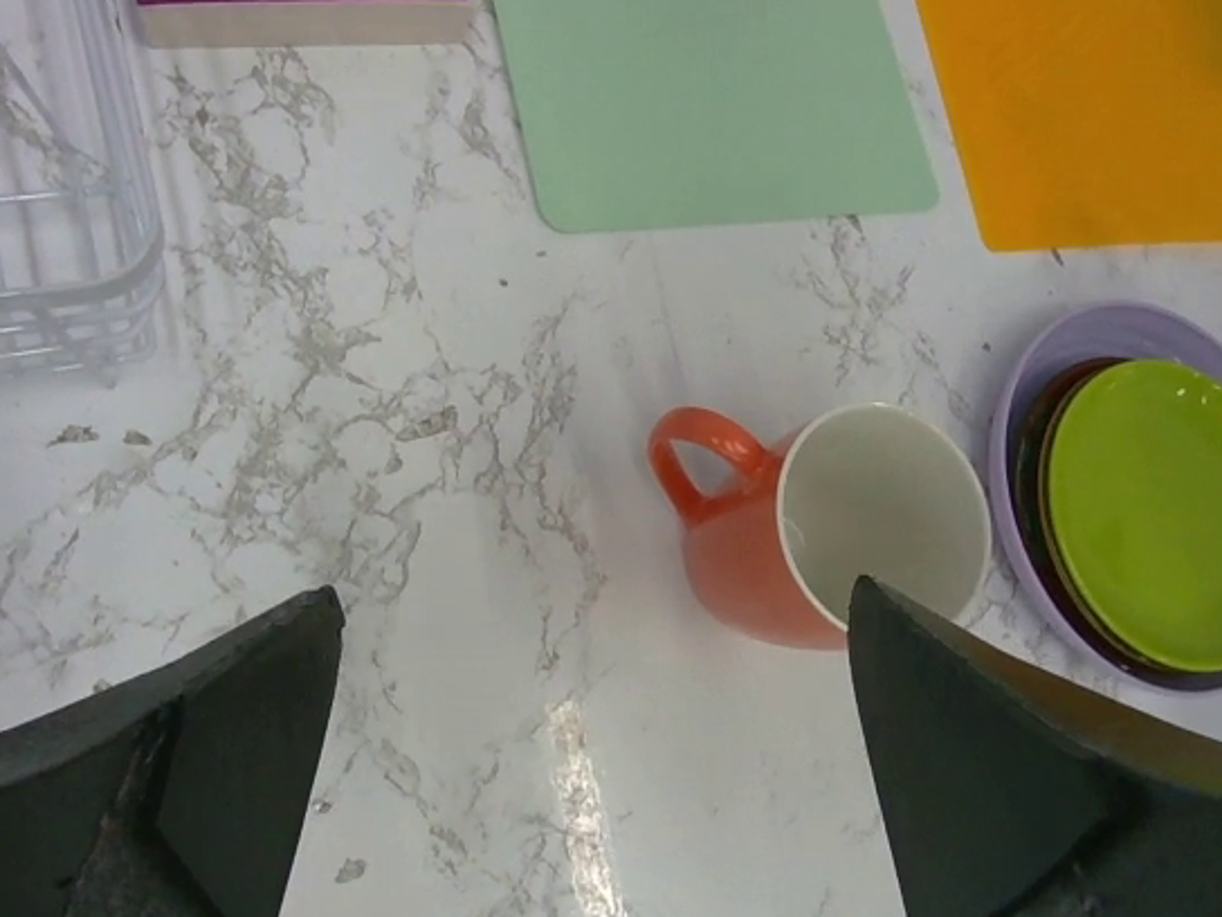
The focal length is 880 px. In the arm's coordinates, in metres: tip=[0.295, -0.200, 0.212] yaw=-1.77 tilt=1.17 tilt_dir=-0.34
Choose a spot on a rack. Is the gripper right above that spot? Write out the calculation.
Rack: at (5, 183)
Where the gripper would land: (441, 682)
Offset right in the image ≈ -0.170 m
Offset up in the image ≈ 0.178 m
Image right, in the arm's axes = (cos(yaw), sin(yaw)) = (cos(-1.77), sin(-1.77)) = (-0.198, -0.980)
Image up, in the arm's axes = (-sin(yaw), cos(yaw)) = (0.980, -0.198)
Move = offset right * image right + offset up * image up = -0.170 * (-0.198, -0.980) + 0.178 * (0.980, -0.198) = (0.208, 0.131) m
Goal = tip + move = (0.295, -0.200) + (0.208, 0.131) = (0.503, -0.069) m
Length of the move = sqrt(0.208^2 + 0.131^2) = 0.246 m
Lined up (within 0.02 m)? 0.246 >= 0.02, so no
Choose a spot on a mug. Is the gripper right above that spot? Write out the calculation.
Mug: at (825, 533)
Where the gripper would land: (441, 682)
Offset right in the image ≈ 0.154 m
Offset up in the image ≈ 0.061 m
Image right, in the arm's axes = (cos(yaw), sin(yaw)) = (cos(-1.77), sin(-1.77)) = (-0.198, -0.980)
Image up, in the arm's axes = (-sin(yaw), cos(yaw)) = (0.980, -0.198)
Move = offset right * image right + offset up * image up = 0.154 * (-0.198, -0.980) + 0.061 * (0.980, -0.198) = (0.029, -0.163) m
Goal = tip + move = (0.295, -0.200) + (0.029, -0.163) = (0.324, -0.363) m
Length of the move = sqrt(0.029^2 + (-0.163)^2) = 0.166 m
Lined up (within 0.02 m)? 0.166 >= 0.02, so no
